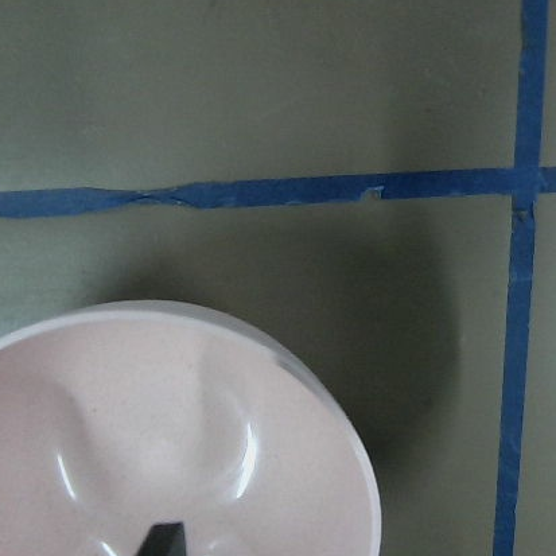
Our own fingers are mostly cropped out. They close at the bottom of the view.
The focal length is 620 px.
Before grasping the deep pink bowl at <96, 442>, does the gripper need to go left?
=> Yes
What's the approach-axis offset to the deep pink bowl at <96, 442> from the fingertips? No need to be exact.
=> Approx. 94 mm
